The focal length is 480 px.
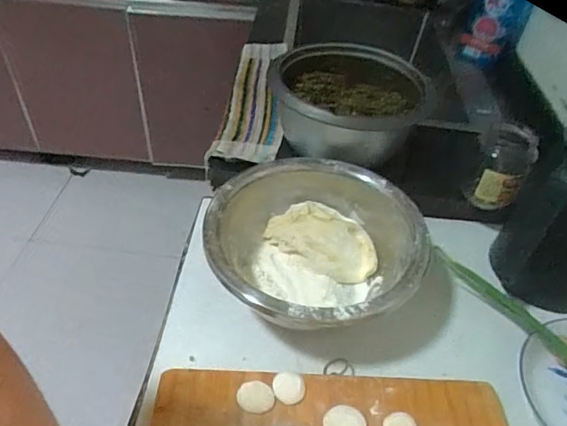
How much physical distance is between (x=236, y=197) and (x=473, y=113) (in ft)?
1.715

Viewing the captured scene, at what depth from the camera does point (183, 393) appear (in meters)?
0.511

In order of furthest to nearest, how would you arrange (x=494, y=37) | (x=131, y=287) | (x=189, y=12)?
(x=131, y=287) > (x=189, y=12) > (x=494, y=37)

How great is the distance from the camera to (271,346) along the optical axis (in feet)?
1.924

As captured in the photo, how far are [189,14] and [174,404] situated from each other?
3.894ft

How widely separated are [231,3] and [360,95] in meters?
0.701

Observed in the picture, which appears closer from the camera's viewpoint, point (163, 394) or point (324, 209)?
point (163, 394)

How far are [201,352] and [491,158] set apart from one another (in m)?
0.469

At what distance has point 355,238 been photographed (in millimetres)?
664

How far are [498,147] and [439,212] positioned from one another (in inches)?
5.42

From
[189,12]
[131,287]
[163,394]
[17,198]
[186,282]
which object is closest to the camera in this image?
[163,394]

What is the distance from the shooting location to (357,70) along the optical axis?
0.789 m

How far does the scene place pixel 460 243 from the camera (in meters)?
0.757

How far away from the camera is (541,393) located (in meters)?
0.552

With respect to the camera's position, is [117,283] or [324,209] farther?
[117,283]

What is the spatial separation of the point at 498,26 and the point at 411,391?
0.799 meters

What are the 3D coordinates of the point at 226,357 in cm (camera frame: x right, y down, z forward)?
(-6.8, 17.4, 57.7)

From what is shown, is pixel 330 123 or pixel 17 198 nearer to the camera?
pixel 330 123

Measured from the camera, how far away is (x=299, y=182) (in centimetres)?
71.2

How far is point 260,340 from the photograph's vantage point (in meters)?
0.592

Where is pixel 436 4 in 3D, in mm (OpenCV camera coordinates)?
(367, -499, 1148)

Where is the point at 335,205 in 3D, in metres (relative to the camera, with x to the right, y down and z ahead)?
(0.078, -0.011, 0.720)

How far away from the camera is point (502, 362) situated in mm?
572
